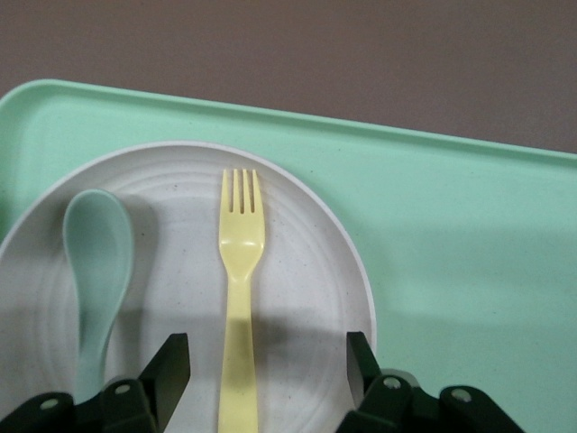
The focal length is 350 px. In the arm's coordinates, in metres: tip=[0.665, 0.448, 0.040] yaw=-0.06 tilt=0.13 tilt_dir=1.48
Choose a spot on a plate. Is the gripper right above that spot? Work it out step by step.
Plate: at (306, 271)
Going straight down, the gripper lands at: (270, 324)
Error right in the image ≈ 0.021 m
Error up in the image ≈ 0.030 m
Image right, in the arm's axes = (cos(yaw), sin(yaw)) = (cos(-0.06), sin(-0.06)) = (0.998, -0.060)
Image up, in the arm's axes = (-sin(yaw), cos(yaw)) = (0.060, 0.998)
Move = error right × image right + error up × image up = 0.021 × (0.998, -0.060) + 0.030 × (0.060, 0.998) = (0.023, 0.029) m
New position = tip + move = (0.665, 0.448) + (0.023, 0.029) = (0.688, 0.477) m
Distance to move = √(0.023² + 0.029²) = 0.037 m
Lined up (within 0.02 m)? 0.037 ≥ 0.02, so no
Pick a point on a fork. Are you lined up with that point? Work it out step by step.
Fork: at (239, 298)
Going straight down, the gripper lands at: (270, 324)
Error right in the image ≈ -0.017 m
Error up in the image ≈ 0.017 m
Image right, in the arm's axes = (cos(yaw), sin(yaw)) = (cos(-0.06), sin(-0.06)) = (0.998, -0.060)
Image up, in the arm's axes = (-sin(yaw), cos(yaw)) = (0.060, 0.998)
Move = error right × image right + error up × image up = -0.017 × (0.998, -0.060) + 0.017 × (0.060, 0.998) = (-0.016, 0.018) m
New position = tip + move = (0.665, 0.448) + (-0.016, 0.018) = (0.649, 0.466) m
Distance to move = √((-0.016)² + 0.018²) = 0.024 m
Lined up (within 0.02 m)? 0.024 ≥ 0.02, so no
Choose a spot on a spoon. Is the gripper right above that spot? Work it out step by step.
Spoon: at (95, 262)
Going straight down, the gripper lands at: (270, 324)
Error right in the image ≈ -0.090 m
Error up in the image ≈ 0.039 m
Image right, in the arm's axes = (cos(yaw), sin(yaw)) = (cos(-0.06), sin(-0.06)) = (0.998, -0.060)
Image up, in the arm's axes = (-sin(yaw), cos(yaw)) = (0.060, 0.998)
Move = error right × image right + error up × image up = -0.090 × (0.998, -0.060) + 0.039 × (0.060, 0.998) = (-0.087, 0.044) m
New position = tip + move = (0.665, 0.448) + (-0.087, 0.044) = (0.578, 0.492) m
Distance to move = √((-0.087)² + 0.044²) = 0.097 m
Lined up (within 0.02 m)? 0.097 ≥ 0.02, so no
